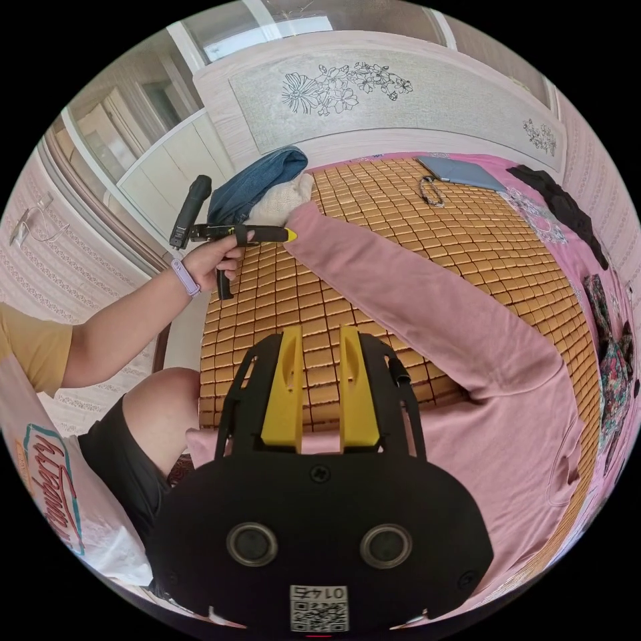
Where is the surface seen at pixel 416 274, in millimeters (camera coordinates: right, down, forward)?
(162, -86, 282)

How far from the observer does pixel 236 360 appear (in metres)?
0.29

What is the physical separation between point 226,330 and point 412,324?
31.4 centimetres

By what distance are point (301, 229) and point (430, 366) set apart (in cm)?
36.4

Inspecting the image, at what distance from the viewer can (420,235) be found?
1.039 feet

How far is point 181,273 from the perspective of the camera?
0.23m

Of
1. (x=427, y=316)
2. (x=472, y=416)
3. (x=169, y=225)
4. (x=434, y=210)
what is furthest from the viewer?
(x=169, y=225)

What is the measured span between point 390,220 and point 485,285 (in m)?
0.23

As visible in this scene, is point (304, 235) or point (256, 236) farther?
point (304, 235)

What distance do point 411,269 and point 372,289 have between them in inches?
3.19

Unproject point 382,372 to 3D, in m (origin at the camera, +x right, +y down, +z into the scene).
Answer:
(0.030, 0.021, 0.083)

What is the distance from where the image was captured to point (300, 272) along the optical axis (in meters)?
0.34

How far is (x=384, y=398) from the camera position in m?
0.07

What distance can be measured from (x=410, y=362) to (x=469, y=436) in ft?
0.42

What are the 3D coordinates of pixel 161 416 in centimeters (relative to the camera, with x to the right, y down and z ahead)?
(-28.3, 16.1, 24.5)

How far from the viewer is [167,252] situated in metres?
0.98

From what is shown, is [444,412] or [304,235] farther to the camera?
[304,235]

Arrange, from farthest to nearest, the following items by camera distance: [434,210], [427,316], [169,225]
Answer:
[169,225] → [434,210] → [427,316]

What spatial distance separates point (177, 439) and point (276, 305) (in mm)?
303

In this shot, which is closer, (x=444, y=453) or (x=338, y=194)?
(x=444, y=453)

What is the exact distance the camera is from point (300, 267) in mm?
342

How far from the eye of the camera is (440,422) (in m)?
0.18

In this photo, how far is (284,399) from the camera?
0.07 metres
